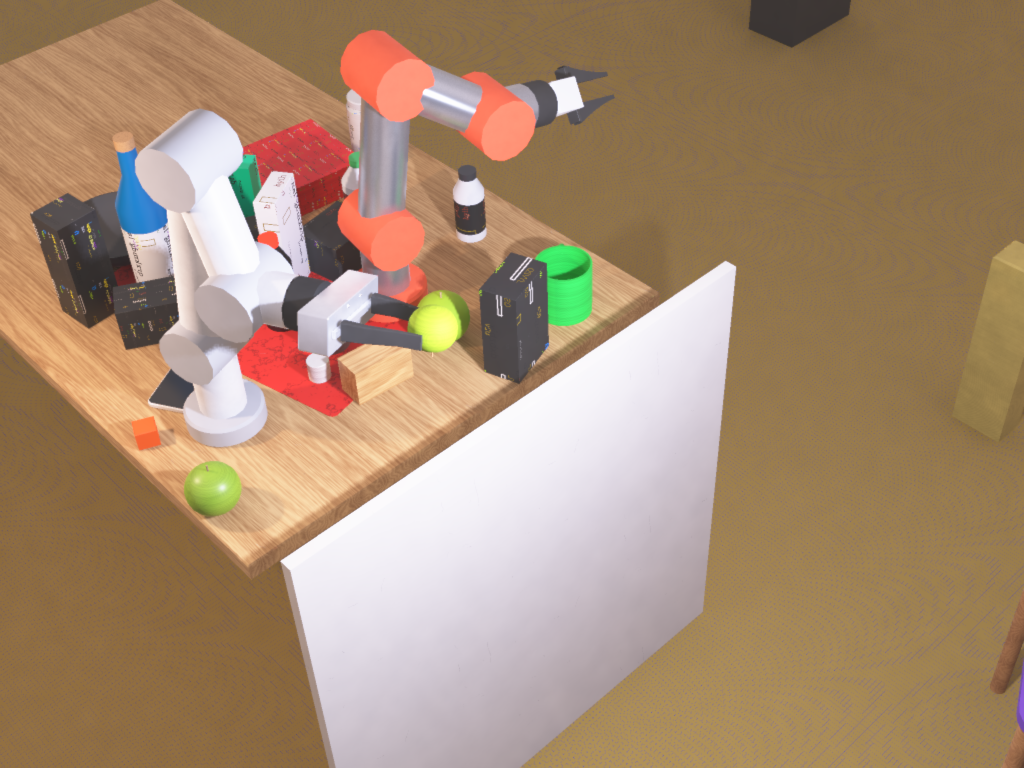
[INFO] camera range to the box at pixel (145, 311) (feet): 6.9
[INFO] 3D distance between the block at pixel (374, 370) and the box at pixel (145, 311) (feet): 1.3
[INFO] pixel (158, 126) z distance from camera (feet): 8.5
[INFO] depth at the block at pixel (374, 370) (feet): 6.6
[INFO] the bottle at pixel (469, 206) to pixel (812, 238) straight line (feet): 4.8
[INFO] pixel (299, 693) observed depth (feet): 8.2
